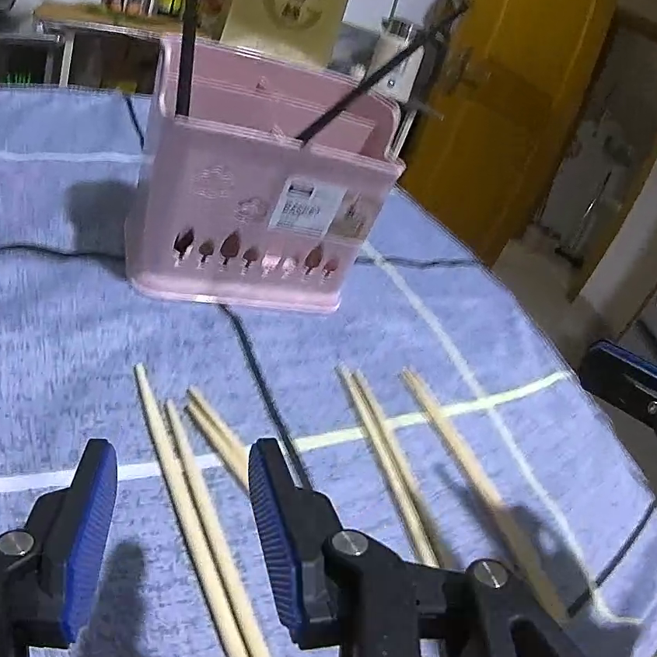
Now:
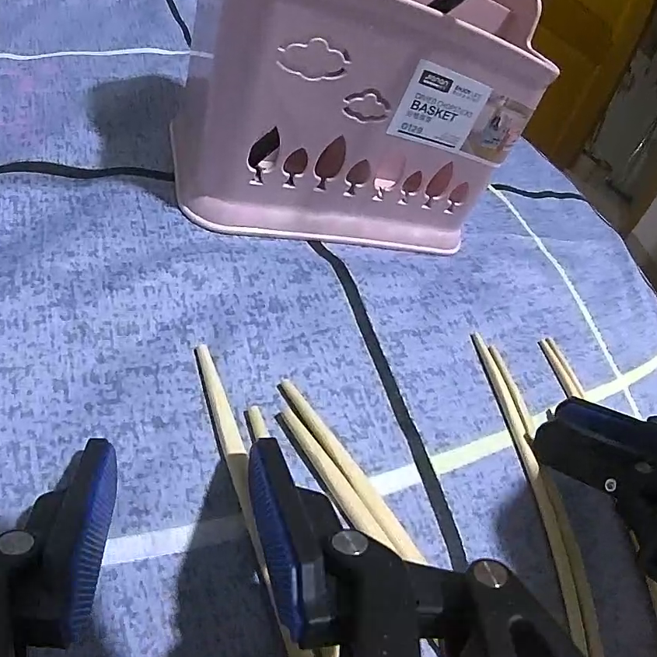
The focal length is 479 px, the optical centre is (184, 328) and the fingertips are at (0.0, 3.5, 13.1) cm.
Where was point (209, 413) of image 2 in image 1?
[141, 404]
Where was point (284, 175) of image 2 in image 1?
[198, 258]
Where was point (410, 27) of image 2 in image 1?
[278, 156]
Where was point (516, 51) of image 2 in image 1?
[361, 164]
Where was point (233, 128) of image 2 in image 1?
[163, 228]
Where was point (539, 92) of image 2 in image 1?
[387, 188]
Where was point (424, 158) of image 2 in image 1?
[299, 243]
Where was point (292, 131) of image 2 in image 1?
[202, 229]
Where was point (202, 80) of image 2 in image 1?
[146, 188]
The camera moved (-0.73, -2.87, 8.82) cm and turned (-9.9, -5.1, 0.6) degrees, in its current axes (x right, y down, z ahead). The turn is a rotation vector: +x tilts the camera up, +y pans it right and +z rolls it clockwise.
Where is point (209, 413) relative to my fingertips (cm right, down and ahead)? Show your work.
In image 1: (141, 404)
Lens distortion: small
Corrected for the turn = (141, 404) rotated by (9.9, 5.1, -0.6) degrees = (184, 321)
Disparity in y = 321 - 413 = -92 px
Pixels from centre = 321 - 328 = -7 px
Depth = (focal length * move down - pixels from centre * move ahead) / disparity = (479 * (-2.87) - (-7) * 8.82) / (-92) = (-1374.73 - (-61.74)) / (-92) = -1312.99 / (-92) = 14.3 cm
Right of the camera = (x - centre x) * depth / focal length = (209 - 184) * 14.3 / 479 = 0.7 cm
Down from the camera = (y - centre y) * depth / focal length = (413 - 328) * 14.3 / 479 = 2.5 cm
Offset = (right, down, depth) - fingertips = (0.7, 2.5, 14.3) - (0.0, 3.5, 13.1) = (0.7, -1.0, 1.2) cm
Between the fingers? maybe
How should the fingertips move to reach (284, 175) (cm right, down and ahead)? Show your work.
In image 1: (198, 258)
Lens distortion: too large to triangulate
Estimated depth ~ 17.7 cm
Right of the camera ~ 3.9 cm
Down from the camera ~ -6.0 cm
Offset = (right, down, depth) - fingertips = (3.9, -6.0, 17.7) - (0.0, 3.5, 13.1) = (3.9, -9.5, 4.6) cm
Between the fingers? no
